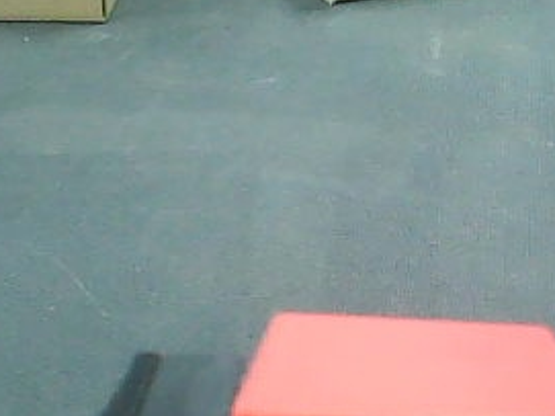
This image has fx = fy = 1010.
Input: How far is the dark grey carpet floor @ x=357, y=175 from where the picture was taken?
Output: 67.4 centimeters
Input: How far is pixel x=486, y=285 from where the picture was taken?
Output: 56.6 centimeters
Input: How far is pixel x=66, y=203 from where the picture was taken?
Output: 65.2 centimeters
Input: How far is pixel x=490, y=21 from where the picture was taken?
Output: 89.7 centimeters
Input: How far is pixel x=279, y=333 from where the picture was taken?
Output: 11.5 centimeters
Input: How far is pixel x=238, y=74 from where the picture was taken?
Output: 81.0 centimeters
